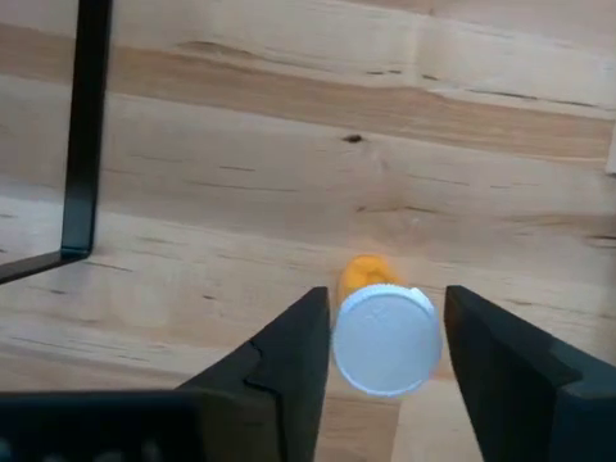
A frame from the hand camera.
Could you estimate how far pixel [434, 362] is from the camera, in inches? 3.7 inches.
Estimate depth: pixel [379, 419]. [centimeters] 16.9 centimeters.
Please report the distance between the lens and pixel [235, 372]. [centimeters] 6.4 centimeters.
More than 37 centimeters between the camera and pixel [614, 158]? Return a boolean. False
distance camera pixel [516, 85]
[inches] 6.0 inches.
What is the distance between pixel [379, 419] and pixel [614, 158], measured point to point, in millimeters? 141 millimeters.
